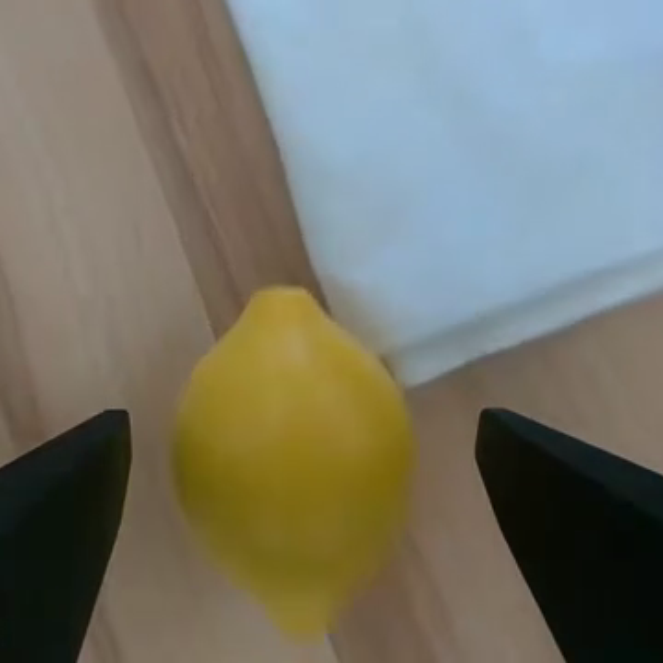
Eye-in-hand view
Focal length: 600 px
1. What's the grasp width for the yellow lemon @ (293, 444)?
5.0 centimeters
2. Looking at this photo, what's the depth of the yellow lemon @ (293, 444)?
10.5 centimeters
